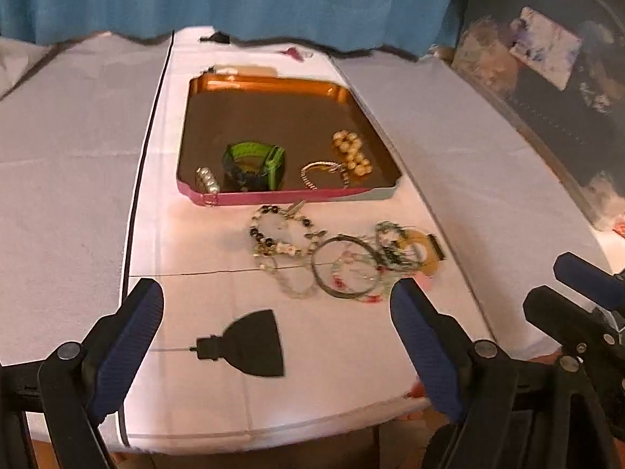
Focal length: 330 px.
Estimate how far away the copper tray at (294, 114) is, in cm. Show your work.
True span ≈ 25.6 cm
Edges: (182, 139), (380, 139)
Apparent span = 380 - 182 = 198 px
Distance = focal length * true span / apparent span = 330 * 25.6 / 198 = 42.7 cm
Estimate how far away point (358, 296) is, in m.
0.267
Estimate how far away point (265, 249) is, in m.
0.290
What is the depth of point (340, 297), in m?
0.265
